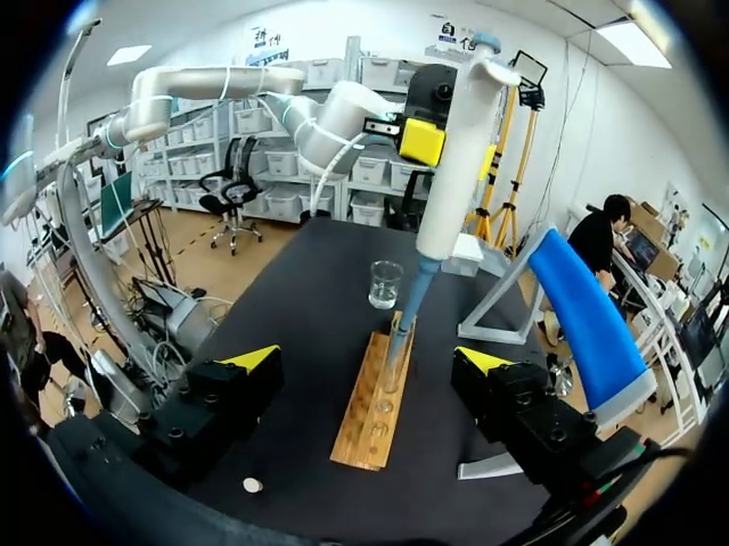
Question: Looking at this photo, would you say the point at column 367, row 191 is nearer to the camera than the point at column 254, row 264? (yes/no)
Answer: No

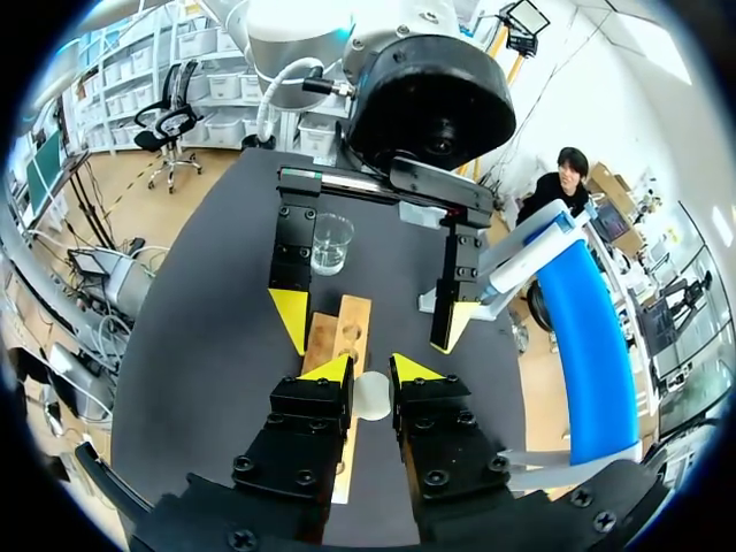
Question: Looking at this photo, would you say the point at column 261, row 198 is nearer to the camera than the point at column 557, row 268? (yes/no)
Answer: No

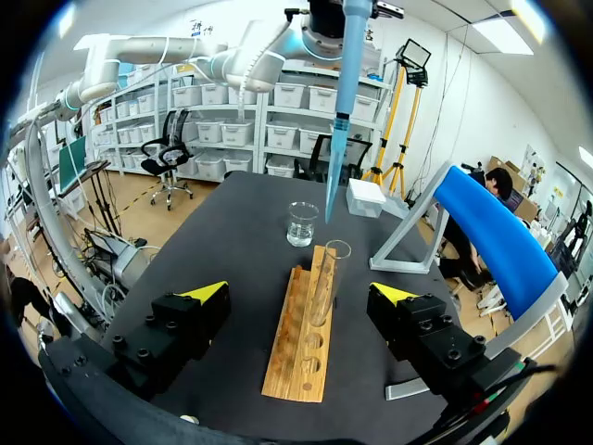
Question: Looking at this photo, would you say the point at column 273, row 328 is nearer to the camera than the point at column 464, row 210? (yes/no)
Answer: No

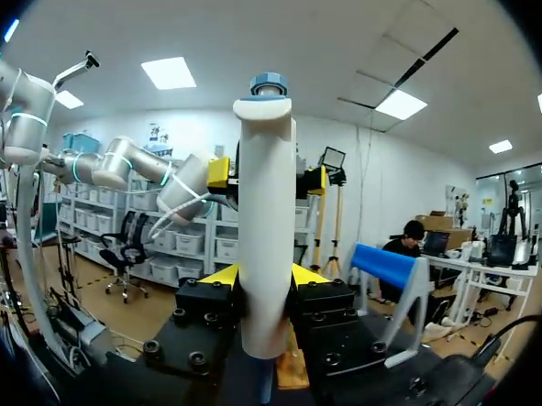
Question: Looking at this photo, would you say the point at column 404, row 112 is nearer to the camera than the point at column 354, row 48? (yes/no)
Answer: No

